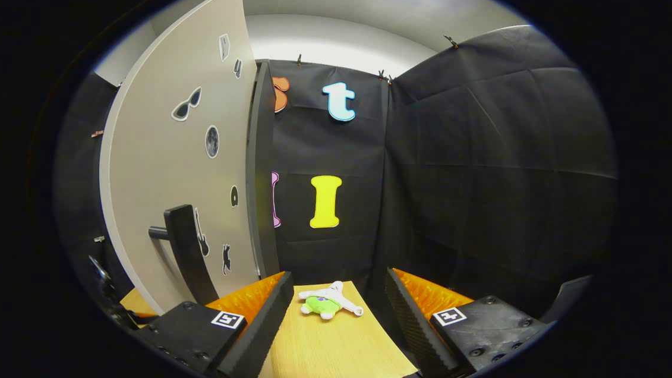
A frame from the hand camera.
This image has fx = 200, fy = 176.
Guess how far the spot at 306,236 is from the lens. I need it in cm. A rough figure will do. Digits only.
99
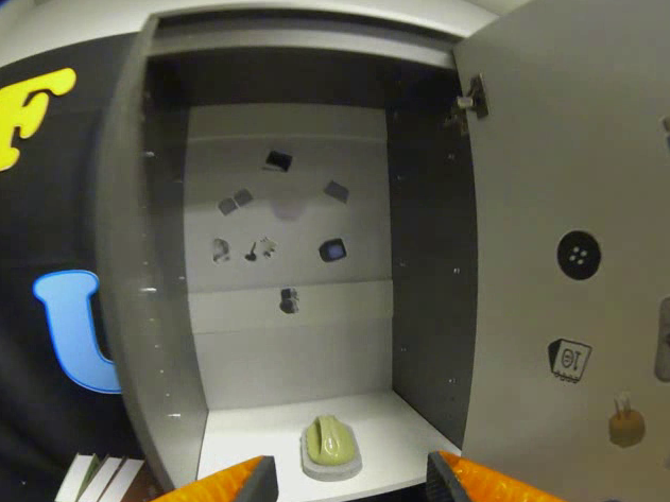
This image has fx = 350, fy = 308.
Guess how far the spot at 105,415 is from the lens. I need it in cm. A rough figure will do. Digits only.
54
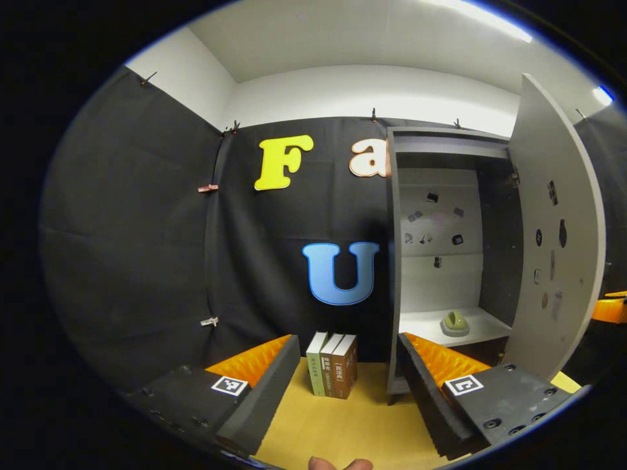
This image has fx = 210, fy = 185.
Guess how far the spot at 411,100 is from the lens. I need it in cm. A rough figure will do. Digits only.
86
